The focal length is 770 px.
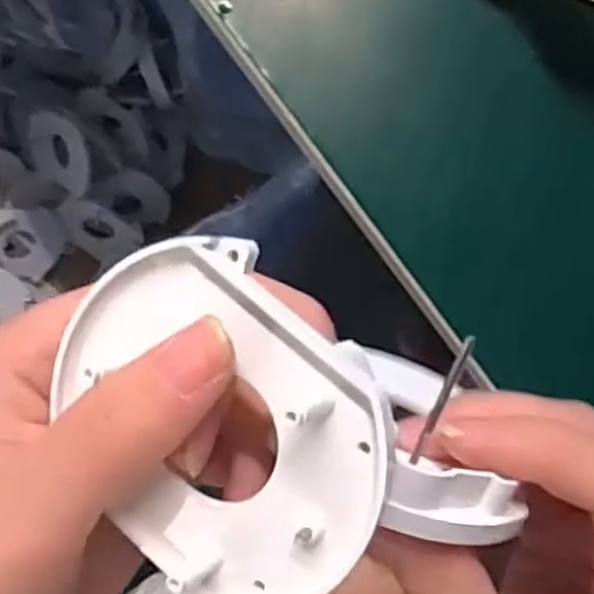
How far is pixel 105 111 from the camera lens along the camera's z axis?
24.16 inches

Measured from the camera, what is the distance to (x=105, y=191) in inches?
24.77

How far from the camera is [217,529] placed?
14.7 cm

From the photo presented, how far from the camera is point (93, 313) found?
0.503ft

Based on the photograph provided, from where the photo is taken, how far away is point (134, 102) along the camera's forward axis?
624mm

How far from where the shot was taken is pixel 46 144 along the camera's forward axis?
62.1 centimetres

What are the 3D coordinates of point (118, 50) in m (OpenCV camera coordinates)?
(-0.137, -0.189, 0.626)

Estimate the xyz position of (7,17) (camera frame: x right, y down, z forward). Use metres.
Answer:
(-0.204, -0.195, 0.577)

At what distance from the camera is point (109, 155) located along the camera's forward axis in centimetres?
62.5

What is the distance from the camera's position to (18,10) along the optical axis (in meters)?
0.578

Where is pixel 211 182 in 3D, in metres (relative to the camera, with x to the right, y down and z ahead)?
(-0.070, -0.093, 0.662)

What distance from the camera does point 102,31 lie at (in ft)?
2.048
